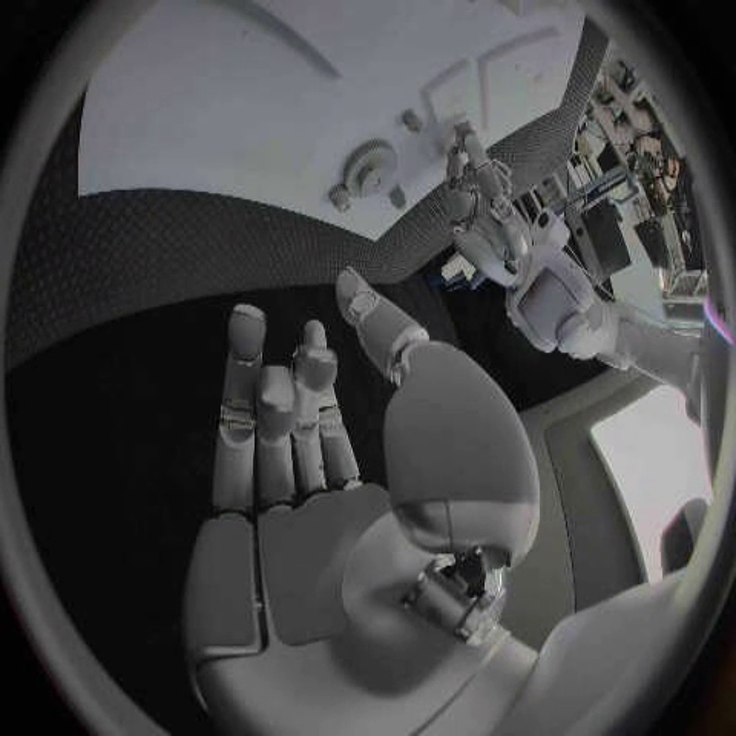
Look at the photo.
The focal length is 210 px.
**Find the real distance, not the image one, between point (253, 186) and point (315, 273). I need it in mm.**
about 214 millimetres

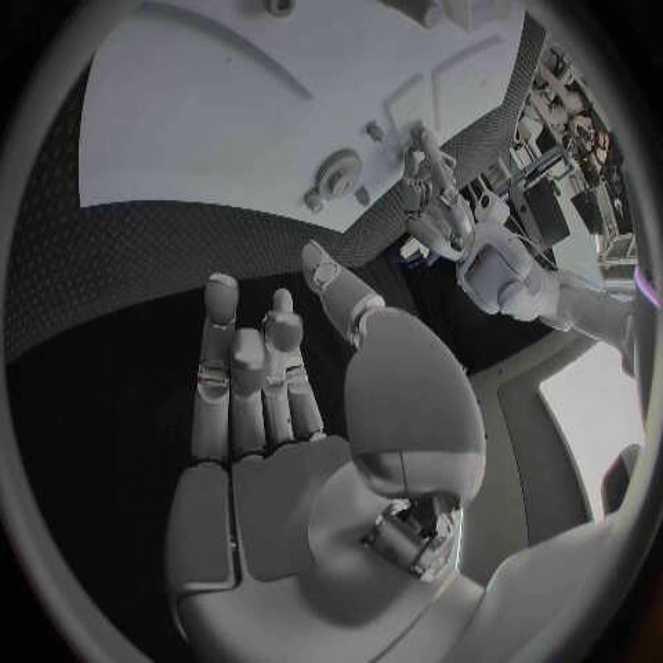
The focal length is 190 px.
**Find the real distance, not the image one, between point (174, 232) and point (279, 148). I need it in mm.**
about 119 millimetres

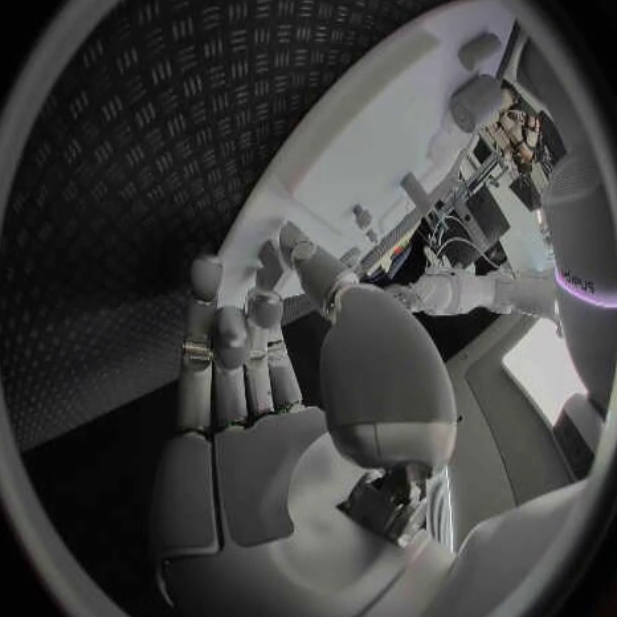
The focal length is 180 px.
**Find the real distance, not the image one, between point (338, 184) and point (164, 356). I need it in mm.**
about 197 millimetres

